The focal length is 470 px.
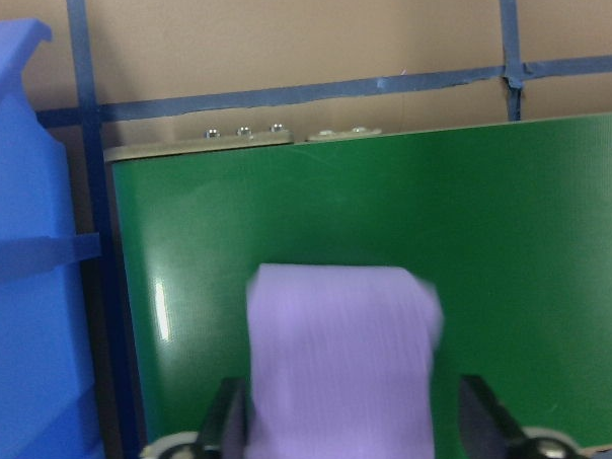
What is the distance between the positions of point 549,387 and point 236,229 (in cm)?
14.9

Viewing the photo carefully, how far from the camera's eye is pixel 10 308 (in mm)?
181

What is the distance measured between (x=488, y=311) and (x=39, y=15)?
0.910 feet

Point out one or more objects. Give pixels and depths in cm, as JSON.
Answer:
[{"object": "matte purple foam block", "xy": [340, 366], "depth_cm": 16.8}, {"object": "blue bin", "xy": [26, 289], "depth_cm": 19.4}, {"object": "smooth green belt", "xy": [493, 249], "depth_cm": 19.7}]

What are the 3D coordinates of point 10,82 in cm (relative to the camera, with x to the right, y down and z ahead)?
(-11.8, -5.9, 18.9)

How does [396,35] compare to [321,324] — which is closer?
[321,324]

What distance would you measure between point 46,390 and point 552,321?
21.9 cm

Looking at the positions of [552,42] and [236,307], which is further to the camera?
[552,42]

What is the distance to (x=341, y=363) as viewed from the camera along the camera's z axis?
0.551 feet

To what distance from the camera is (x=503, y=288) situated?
0.197 m

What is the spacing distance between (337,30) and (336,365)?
185 millimetres

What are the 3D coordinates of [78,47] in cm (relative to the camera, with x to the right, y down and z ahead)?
(-12.5, -10.0, 26.0)

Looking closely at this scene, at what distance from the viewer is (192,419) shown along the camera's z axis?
195mm

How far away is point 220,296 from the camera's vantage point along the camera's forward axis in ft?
0.638

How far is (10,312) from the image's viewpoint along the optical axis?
180 millimetres

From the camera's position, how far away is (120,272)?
10.43 inches

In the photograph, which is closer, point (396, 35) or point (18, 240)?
point (18, 240)

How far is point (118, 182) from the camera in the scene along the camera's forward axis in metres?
0.193
